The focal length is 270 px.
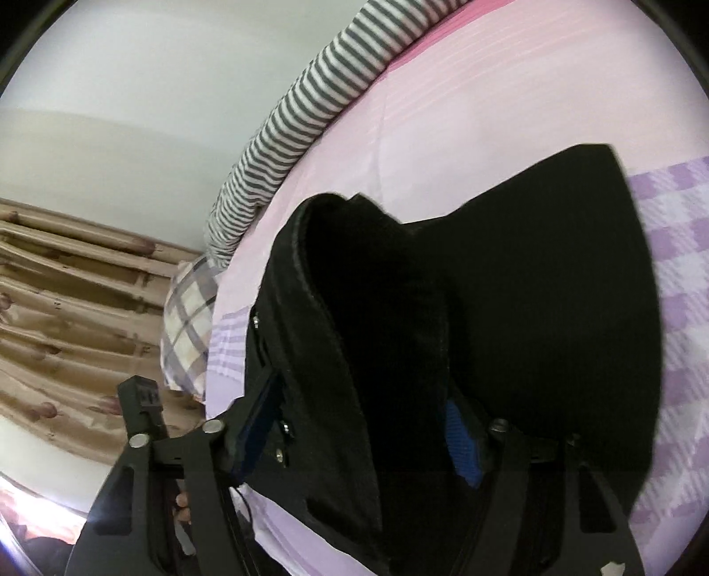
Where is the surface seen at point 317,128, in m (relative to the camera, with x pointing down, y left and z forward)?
(-0.255, 0.055, 0.343)

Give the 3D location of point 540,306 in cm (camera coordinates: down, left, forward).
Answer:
(0.2, -6.9, 8.5)

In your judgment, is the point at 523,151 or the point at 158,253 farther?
the point at 158,253

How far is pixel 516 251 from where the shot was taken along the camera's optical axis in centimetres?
9.6

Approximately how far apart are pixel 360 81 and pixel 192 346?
2.735 ft

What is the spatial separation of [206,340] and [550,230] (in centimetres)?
87.1

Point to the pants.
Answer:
(510,319)

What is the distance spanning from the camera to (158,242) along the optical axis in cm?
98.3

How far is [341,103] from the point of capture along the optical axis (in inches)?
11.74

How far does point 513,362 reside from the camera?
8.9 cm

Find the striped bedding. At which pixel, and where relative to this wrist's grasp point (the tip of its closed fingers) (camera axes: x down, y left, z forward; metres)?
[301,115], offset (-0.294, 0.075, 0.183)

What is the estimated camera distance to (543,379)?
78mm

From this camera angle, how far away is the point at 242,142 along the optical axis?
0.544 meters

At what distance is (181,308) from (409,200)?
2.968ft

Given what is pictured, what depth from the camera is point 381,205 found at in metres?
0.194

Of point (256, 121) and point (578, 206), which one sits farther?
point (256, 121)

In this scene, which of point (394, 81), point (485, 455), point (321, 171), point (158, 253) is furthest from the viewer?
point (158, 253)

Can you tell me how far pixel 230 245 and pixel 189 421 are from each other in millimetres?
863

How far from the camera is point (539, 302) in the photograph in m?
0.085
